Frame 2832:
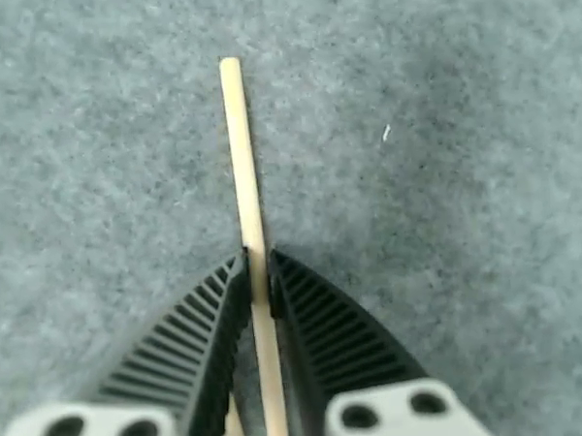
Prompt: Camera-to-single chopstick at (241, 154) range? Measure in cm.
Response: approximately 14.2 centimeters

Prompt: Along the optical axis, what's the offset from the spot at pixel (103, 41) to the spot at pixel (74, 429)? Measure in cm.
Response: approximately -7.0 centimeters

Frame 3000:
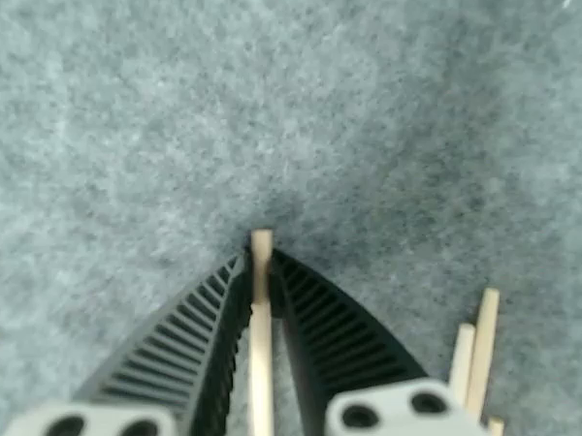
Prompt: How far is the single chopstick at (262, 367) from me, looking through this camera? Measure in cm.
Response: approximately 12.2 centimeters

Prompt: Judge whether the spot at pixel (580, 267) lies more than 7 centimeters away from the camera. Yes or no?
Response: yes

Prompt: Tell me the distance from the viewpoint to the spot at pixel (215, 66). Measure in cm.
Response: approximately 10.0 centimeters

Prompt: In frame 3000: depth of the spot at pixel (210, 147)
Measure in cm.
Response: approximately 10.5 centimeters

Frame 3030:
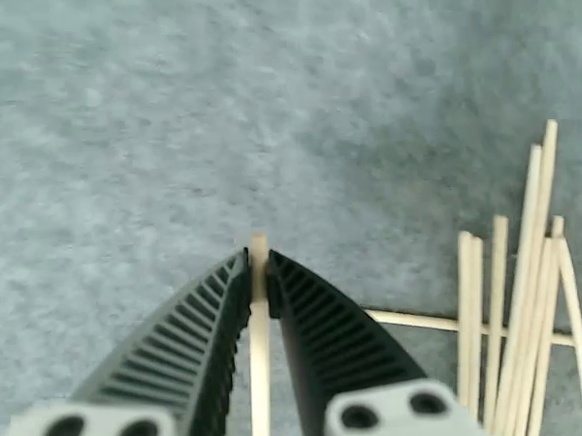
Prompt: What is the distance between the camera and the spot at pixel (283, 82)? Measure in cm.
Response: approximately 19.2 centimeters

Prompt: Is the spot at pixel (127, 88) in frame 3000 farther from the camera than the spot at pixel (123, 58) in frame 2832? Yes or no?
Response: no

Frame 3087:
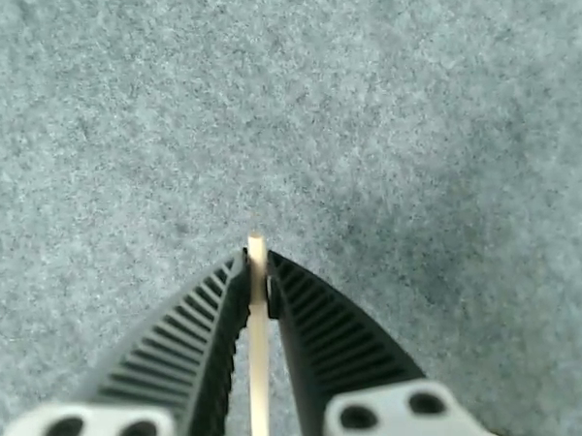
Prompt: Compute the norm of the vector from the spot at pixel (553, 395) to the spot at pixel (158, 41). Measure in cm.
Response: approximately 24.4 centimeters

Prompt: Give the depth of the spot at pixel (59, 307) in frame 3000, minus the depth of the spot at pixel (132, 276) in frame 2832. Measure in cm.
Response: -3.3 centimeters

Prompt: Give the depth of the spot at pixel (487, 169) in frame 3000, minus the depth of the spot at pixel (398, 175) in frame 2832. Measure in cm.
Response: -3.3 centimeters

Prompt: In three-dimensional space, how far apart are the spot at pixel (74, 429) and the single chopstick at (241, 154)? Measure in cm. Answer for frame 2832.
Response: approximately 9.1 centimeters

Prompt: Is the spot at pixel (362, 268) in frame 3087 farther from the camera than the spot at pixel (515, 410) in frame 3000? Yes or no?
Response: yes

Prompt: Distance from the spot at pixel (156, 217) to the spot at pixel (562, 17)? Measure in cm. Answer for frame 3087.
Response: approximately 20.2 centimeters

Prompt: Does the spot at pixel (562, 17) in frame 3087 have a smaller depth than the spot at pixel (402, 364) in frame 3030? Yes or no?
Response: no

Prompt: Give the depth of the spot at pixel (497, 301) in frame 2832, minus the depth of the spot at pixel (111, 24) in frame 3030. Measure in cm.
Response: -3.4 centimeters

